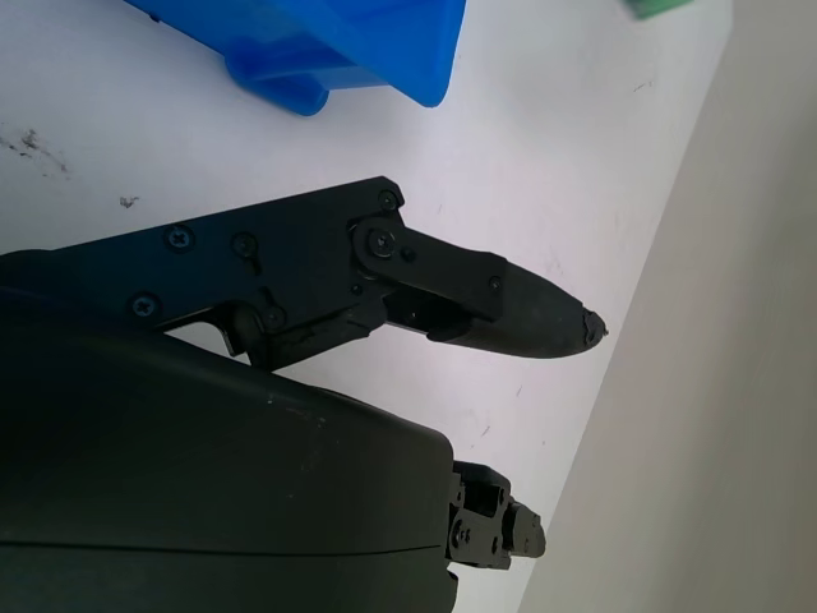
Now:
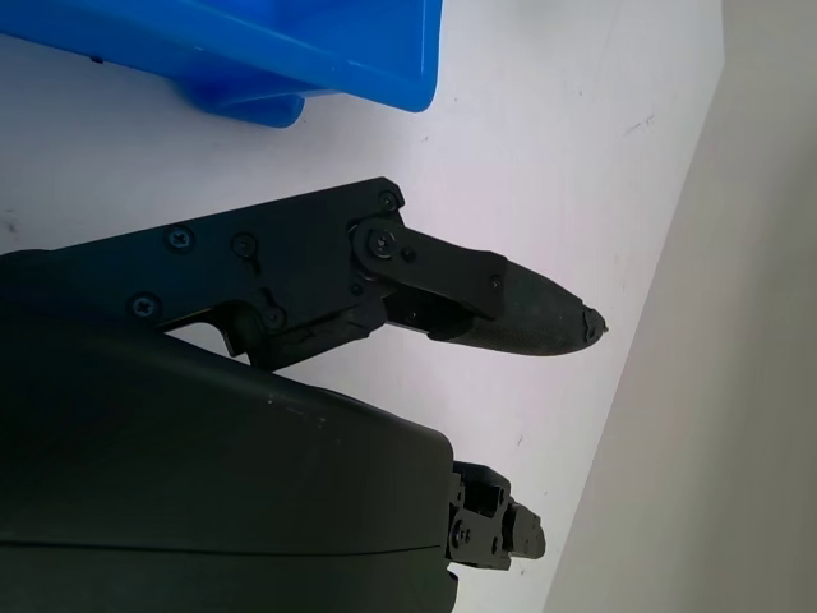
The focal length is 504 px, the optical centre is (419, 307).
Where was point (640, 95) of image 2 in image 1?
[643, 58]
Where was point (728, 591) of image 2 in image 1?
[714, 542]
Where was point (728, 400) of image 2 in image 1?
[722, 363]
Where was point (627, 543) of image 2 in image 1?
[620, 496]
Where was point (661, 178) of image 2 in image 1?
[663, 143]
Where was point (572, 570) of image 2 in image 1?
[567, 519]
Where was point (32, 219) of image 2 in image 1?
[80, 159]
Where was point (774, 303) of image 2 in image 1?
[771, 269]
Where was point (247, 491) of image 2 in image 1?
on the gripper
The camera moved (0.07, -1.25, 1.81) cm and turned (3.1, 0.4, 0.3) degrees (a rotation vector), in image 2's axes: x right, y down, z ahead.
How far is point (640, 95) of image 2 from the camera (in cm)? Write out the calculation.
Same point in image 1: (643, 58)
Lens distortion: small
Without the rotation = (643, 58) rotated by (-3.1, -0.4, -0.3) degrees = (632, 91)
Disparity in x = 632 - 640 = -8 px, too small to triangulate
Depth by eye ≈ 52.1 cm
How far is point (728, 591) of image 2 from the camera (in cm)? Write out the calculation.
Same point in image 1: (714, 542)
Lens distortion: small
Without the rotation = (714, 542) rotated by (-3.1, -0.4, -0.3) degrees = (719, 573)
Disparity in y = 573 - 591 = -18 px
Pixels from centre = 573 - 307 = 266 px
Depth = (focal length * move down - pixels from centre * move ahead) / disparity = (504 * (-1.25) - 266 * 1.81) / (-18) = (-630 - 481.46) / (-18) = -1111.46 / (-18) = 61.7 cm
